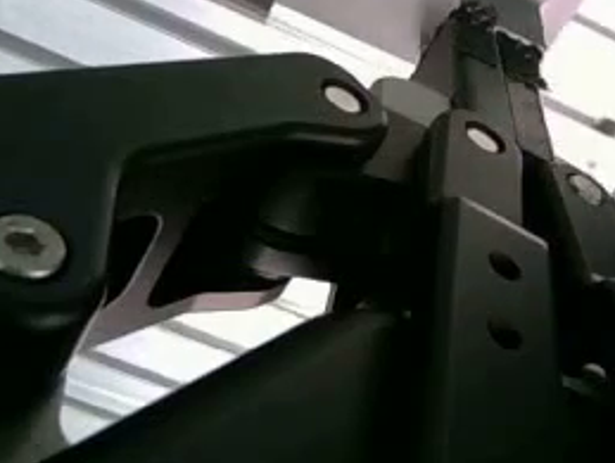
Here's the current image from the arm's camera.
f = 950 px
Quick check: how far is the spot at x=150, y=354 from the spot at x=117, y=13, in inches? Best guess: 7.6 in.
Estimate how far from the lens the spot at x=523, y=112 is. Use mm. Close to 140 mm.
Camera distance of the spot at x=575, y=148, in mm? About 401 mm from the camera.
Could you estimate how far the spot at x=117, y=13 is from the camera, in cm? It's 38.8 cm away.
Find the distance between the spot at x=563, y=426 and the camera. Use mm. Looks like 77 mm.
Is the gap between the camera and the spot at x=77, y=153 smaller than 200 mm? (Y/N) Y
